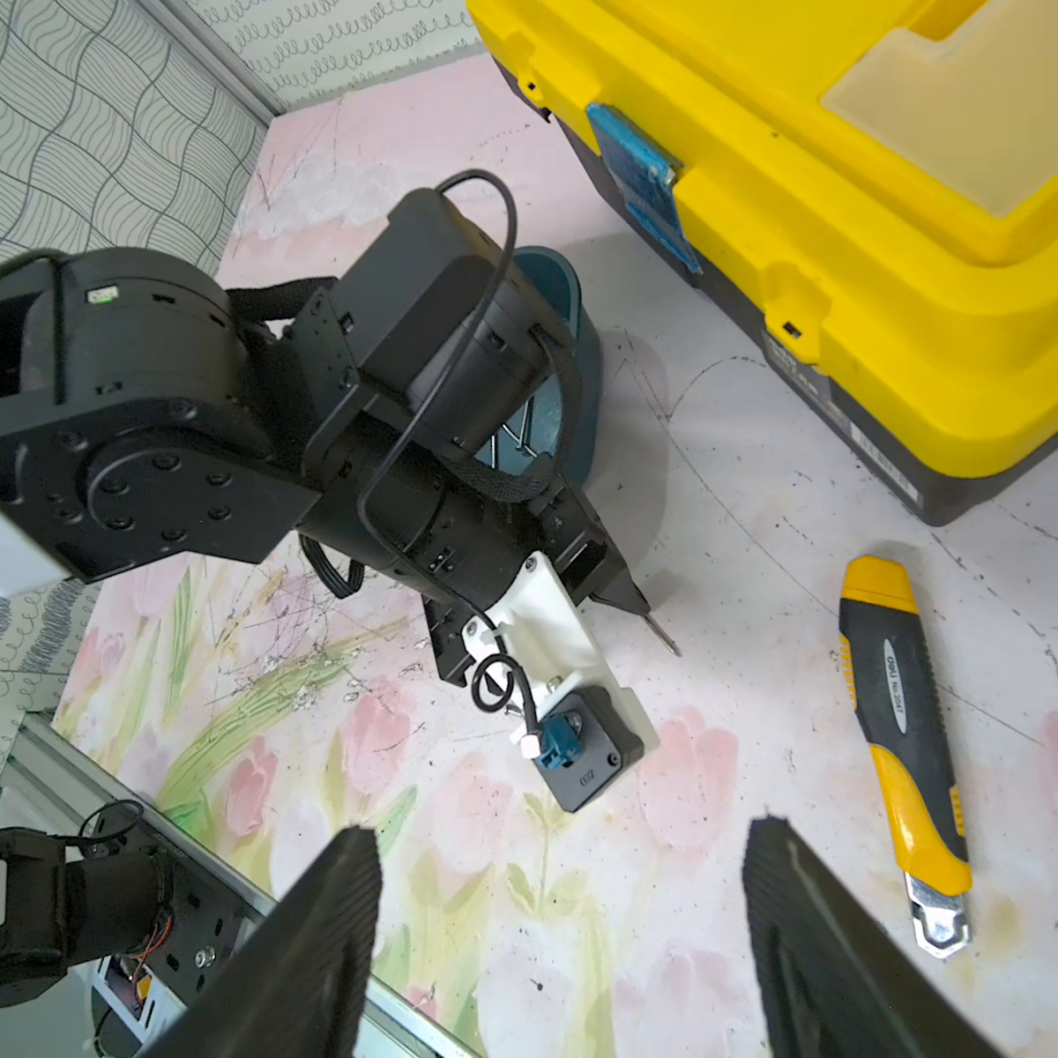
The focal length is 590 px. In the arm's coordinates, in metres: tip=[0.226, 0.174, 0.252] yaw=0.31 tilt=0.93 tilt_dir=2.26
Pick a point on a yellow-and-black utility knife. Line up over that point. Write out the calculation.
Yellow-and-black utility knife: at (897, 724)
Going straight down, the gripper lands at: (774, 797)
Offset right in the picture ≈ 0.060 m
Offset up in the picture ≈ 0.030 m
Picture right, in the arm's axes = (cos(yaw), sin(yaw)) = (cos(0.31), sin(0.31)) = (0.952, 0.305)
Picture up, in the arm's axes = (-sin(yaw), cos(yaw)) = (-0.305, 0.952)
Move = offset right × picture right + offset up × picture up = 0.060 × (0.952, 0.305) + 0.030 × (-0.305, 0.952) = (0.048, 0.047) m
Target = tip + move = (0.226, 0.174) + (0.048, 0.047) = (0.274, 0.221) m
Length of the move = √(0.048² + 0.047²) = 0.067 m
Lined up already (within 0.02 m)? 0.067 ≥ 0.02, so no
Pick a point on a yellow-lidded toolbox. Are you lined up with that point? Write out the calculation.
Yellow-lidded toolbox: at (999, 229)
Going straight down, the gripper lands at: (774, 797)
Offset right in the picture ≈ 0.095 m
Offset up in the picture ≈ 0.129 m
Picture right, in the arm's axes = (cos(yaw), sin(yaw)) = (cos(0.31), sin(0.31)) = (0.952, 0.305)
Picture up, in the arm's axes = (-sin(yaw), cos(yaw)) = (-0.305, 0.952)
Move = offset right × picture right + offset up × picture up = 0.095 × (0.952, 0.305) + 0.129 × (-0.305, 0.952) = (0.051, 0.152) m
Target = tip + move = (0.226, 0.174) + (0.051, 0.152) = (0.277, 0.326) m
Length of the move = √(0.051² + 0.152²) = 0.160 m
Lined up (within 0.02 m)? 0.160 ≥ 0.02, so no
